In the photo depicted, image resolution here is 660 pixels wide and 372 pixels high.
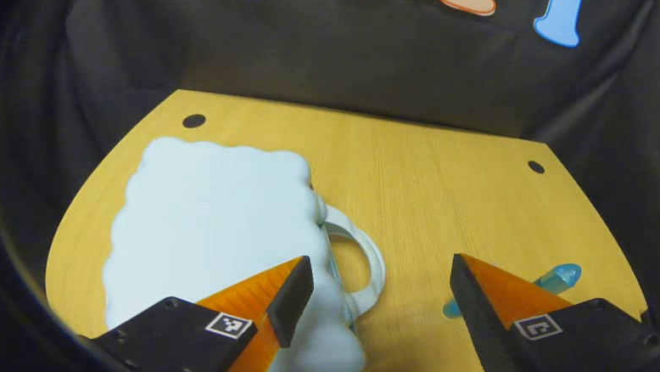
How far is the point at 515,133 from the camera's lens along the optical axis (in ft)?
1.994

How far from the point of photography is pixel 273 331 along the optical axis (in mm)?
92

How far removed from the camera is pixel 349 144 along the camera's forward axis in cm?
53.6

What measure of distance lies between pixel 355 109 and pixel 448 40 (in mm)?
282

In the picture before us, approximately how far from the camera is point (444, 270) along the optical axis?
348mm

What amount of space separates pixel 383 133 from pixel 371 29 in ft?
0.836

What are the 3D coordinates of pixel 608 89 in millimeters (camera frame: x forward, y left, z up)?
(437, -829, 299)

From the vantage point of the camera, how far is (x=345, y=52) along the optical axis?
0.492 meters

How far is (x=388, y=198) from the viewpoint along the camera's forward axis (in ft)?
1.454

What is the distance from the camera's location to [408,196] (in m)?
0.450

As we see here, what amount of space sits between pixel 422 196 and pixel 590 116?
67.0 cm

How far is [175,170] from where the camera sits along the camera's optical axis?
24.0 cm

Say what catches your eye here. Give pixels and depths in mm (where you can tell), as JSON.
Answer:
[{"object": "pale blue suitcase", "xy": [216, 234]}, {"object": "wooden desk", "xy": [420, 174], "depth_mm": 491}]

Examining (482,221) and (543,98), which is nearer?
(482,221)

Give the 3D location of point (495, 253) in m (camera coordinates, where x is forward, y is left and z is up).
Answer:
(0.367, -0.257, -0.135)

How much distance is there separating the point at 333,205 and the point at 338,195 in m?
0.024

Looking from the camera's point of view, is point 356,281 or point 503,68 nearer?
point 356,281

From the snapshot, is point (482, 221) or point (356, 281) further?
point (482, 221)
